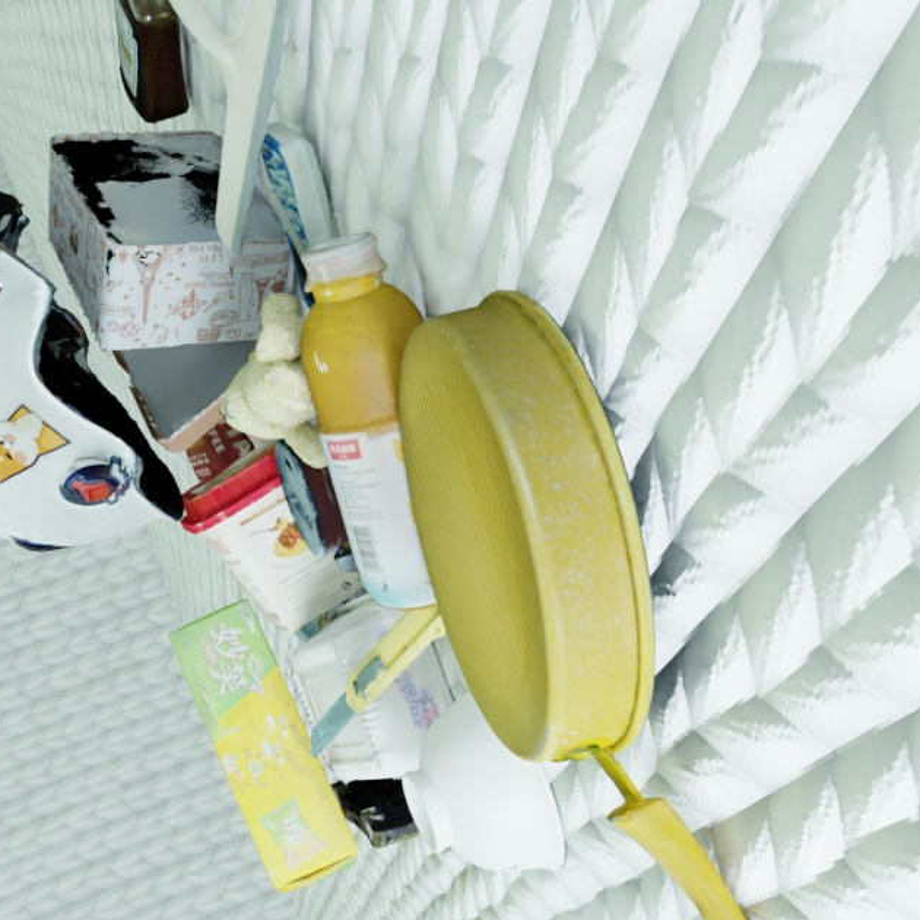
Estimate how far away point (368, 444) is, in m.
0.645
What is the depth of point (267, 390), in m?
0.733
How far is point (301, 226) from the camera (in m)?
0.762
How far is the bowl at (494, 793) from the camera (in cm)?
79.3
